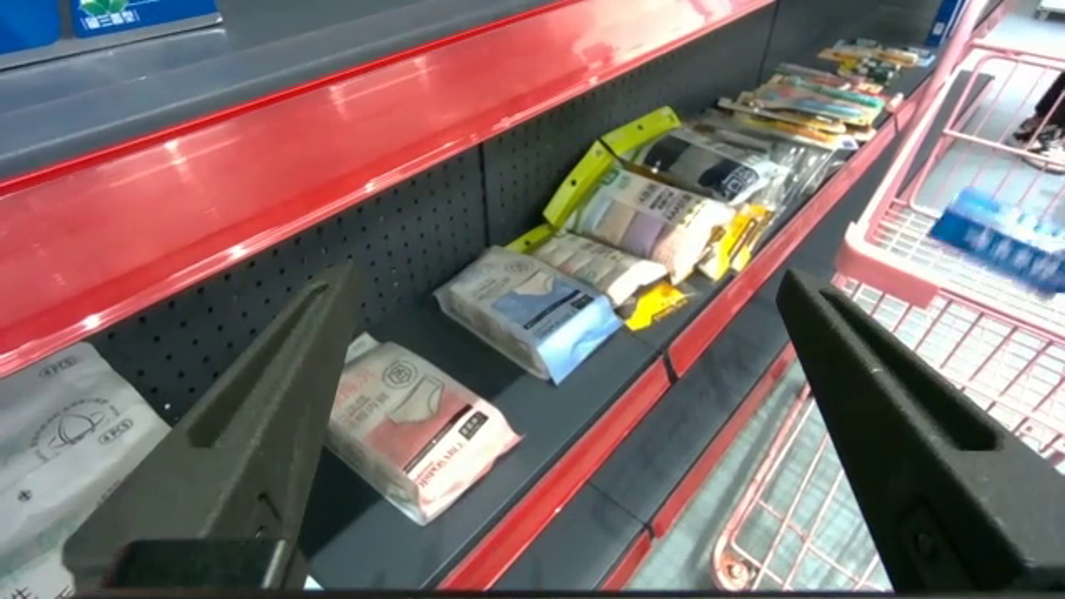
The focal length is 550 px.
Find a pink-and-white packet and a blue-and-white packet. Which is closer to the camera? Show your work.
Pink-and-white packet: at (416, 428), depth ≈ 51.2 cm
Blue-and-white packet: at (536, 308), depth ≈ 62.1 cm
Depths: 51.2 < 62.1
Closer: pink-and-white packet
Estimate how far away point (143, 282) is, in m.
0.151
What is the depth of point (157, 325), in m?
0.517
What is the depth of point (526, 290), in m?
0.648
